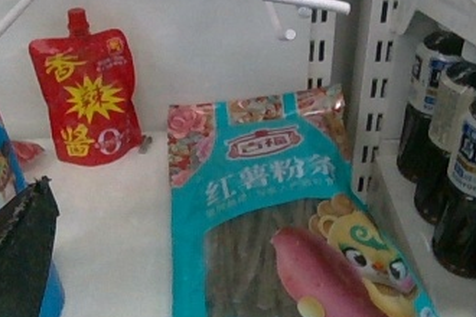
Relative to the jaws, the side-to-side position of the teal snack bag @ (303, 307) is 4.0 cm right.
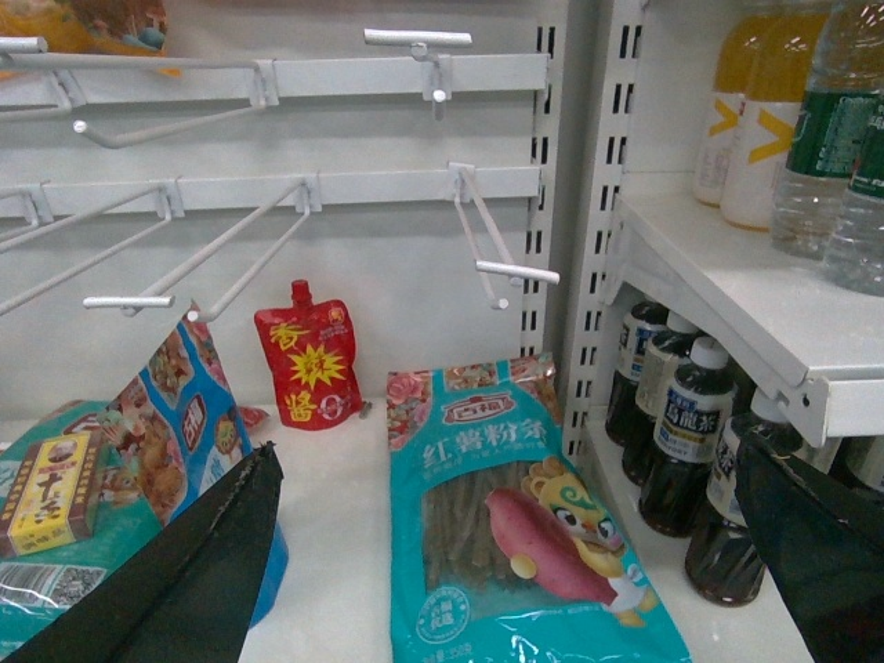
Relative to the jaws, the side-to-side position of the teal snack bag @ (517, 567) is 4.0 cm right.
